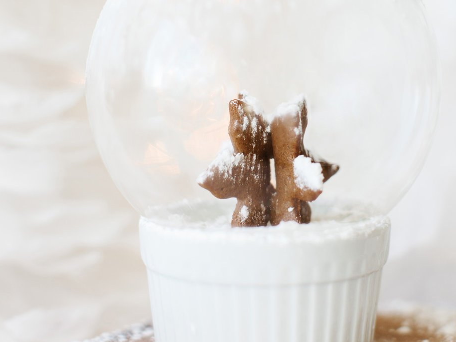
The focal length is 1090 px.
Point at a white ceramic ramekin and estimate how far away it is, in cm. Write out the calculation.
Location: (265, 296)
Endpoints: (150, 298), (377, 292)
Apparent size = √((377 - 150)² + (298 - 292)²) = 227 px
Physical size ≈ 7.8 cm
Distance from the camera = focal length × physical size / apparent size = 1090 × 7.8 / 227 = 37.5 cm
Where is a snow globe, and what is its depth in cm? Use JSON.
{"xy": [209, 103], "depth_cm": 38.3}
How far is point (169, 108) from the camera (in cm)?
38.3
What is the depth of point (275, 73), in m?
0.394
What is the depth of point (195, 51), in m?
0.376
